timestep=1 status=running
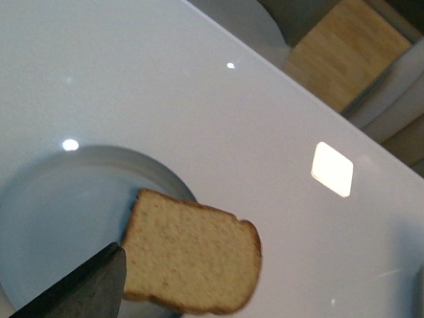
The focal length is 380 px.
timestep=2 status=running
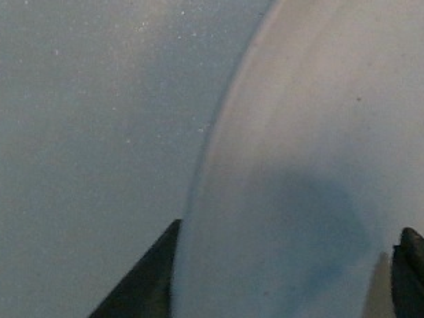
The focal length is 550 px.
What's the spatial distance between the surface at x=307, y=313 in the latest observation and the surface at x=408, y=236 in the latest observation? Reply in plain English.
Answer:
The vector from the surface at x=307, y=313 in the latest observation to the surface at x=408, y=236 in the latest observation has a length of 2.3 cm.
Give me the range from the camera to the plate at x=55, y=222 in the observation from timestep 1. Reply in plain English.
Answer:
The z-distance from the camera to the plate at x=55, y=222 in the observation from timestep 1 is 36.3 cm.
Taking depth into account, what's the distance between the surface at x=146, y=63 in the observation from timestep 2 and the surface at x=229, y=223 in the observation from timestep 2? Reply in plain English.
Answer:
A string stretched from the surface at x=146, y=63 in the observation from timestep 2 to the surface at x=229, y=223 in the observation from timestep 2 would measure 3.8 cm.
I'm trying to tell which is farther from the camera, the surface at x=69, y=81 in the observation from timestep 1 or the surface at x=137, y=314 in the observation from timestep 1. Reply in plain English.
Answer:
Checking the surface at x=69, y=81 in the observation from timestep 1 against the surface at x=137, y=314 in the observation from timestep 1, the farther from the camera turns out to be the surface at x=69, y=81 in the observation from timestep 1.
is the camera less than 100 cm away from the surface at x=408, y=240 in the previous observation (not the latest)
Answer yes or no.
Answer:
yes
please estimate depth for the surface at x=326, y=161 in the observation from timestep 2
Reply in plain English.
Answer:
As far as I can tell, the surface at x=326, y=161 in the observation from timestep 2 is 10.0 cm from the camera.
